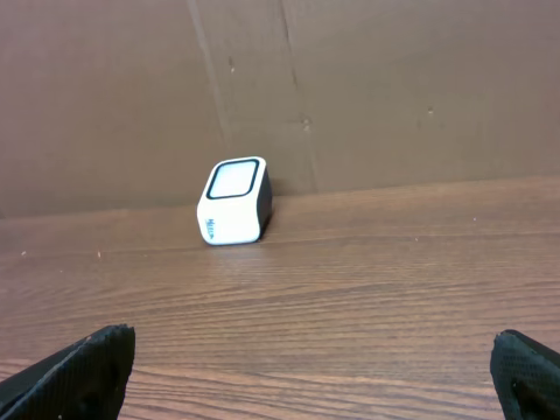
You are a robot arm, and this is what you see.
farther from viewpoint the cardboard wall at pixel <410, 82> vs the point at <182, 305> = cardboard wall at pixel <410, 82>
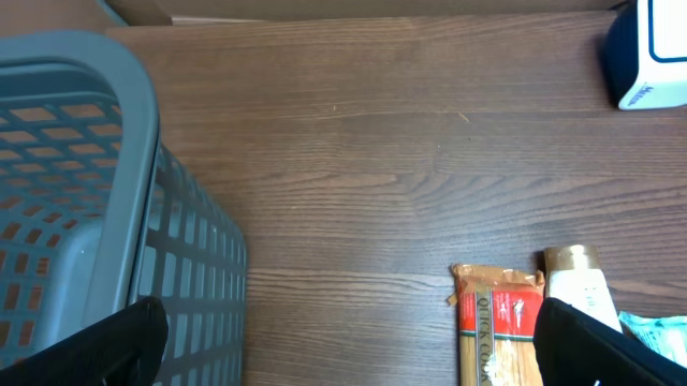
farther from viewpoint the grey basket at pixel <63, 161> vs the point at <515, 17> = point at <515, 17>
